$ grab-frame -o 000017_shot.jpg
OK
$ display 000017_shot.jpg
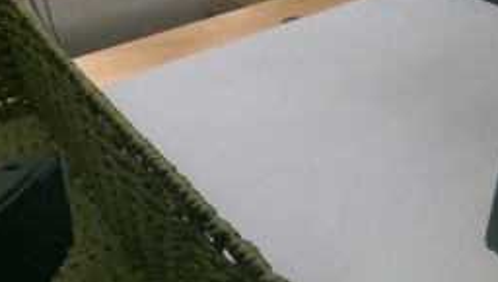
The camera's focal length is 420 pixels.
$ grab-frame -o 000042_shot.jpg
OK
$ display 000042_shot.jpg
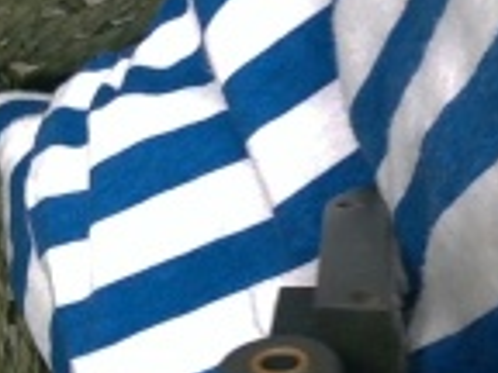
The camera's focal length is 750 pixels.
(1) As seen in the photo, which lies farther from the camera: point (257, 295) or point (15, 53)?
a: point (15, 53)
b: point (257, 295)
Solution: a
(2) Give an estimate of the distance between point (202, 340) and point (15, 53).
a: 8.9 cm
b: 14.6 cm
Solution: a
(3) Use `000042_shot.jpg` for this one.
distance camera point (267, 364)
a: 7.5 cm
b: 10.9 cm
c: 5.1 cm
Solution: a
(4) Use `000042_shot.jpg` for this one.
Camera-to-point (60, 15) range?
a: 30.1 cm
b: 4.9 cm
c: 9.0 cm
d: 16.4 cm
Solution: d
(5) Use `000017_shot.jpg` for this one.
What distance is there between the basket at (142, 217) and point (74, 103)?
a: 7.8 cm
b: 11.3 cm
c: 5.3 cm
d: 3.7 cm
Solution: a
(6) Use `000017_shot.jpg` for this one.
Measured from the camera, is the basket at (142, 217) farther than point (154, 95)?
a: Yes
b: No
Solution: b
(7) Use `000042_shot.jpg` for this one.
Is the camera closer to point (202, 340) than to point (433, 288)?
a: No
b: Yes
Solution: a
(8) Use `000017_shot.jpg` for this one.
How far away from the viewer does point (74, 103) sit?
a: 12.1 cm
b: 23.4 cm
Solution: b
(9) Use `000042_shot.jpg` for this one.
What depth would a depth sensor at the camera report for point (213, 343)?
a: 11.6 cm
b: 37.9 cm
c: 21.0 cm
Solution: a
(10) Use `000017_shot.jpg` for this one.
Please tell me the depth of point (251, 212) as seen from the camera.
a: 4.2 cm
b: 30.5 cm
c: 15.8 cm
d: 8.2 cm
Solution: b
